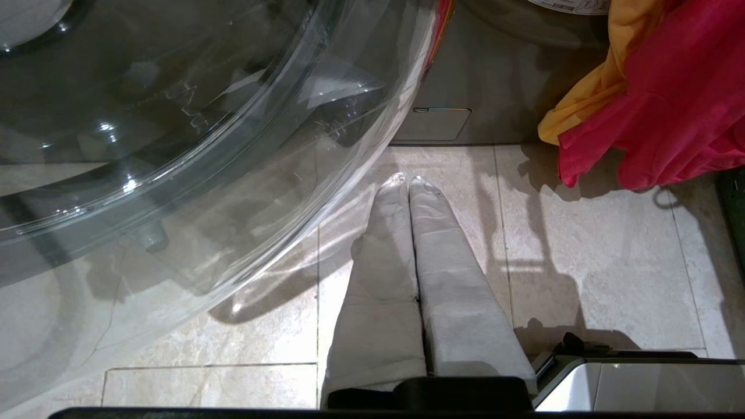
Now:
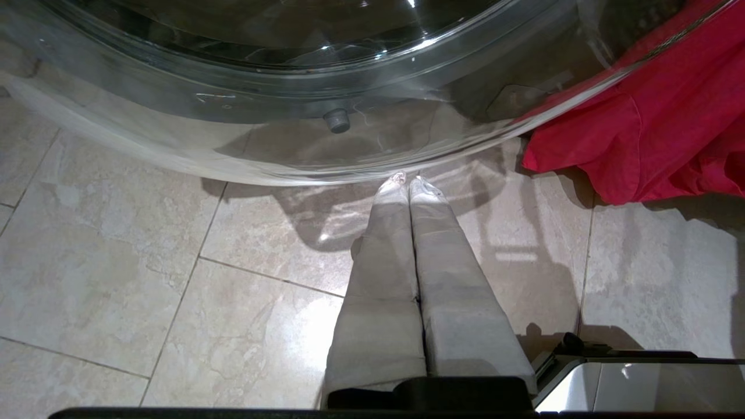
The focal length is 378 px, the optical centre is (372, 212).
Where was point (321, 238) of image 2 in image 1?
[234, 310]
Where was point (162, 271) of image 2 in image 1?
[69, 398]
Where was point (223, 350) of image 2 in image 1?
out of view
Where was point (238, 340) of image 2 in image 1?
out of view
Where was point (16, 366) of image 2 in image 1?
out of view
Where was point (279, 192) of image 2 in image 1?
[178, 274]
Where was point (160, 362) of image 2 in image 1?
out of view
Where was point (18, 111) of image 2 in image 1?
out of view
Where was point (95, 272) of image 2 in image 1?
out of view
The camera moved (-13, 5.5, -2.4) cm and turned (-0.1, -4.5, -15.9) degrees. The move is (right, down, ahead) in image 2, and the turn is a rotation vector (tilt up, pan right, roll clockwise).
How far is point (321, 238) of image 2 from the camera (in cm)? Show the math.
Match in image 1: (234, 310)
Lens distortion: small
Without the rotation = (234, 310) rotated by (0.1, 4.5, 15.9) degrees = (246, 270)
Disparity in x = 246 - 321 = -75 px
Pixels from centre = 246 - 372 = -126 px
Depth = (focal length * move right - pixels from centre * move ahead) / disparity = (378 * (-13) - (-126) * (-2.4)) / (-75) = (-4914 - 302.4) / (-75) = -5216.4 / (-75) = 69.6 cm
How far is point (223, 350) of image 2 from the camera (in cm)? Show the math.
Match in image 1: out of view, so can't triangulate
Depth by eye ~ 62.8 cm
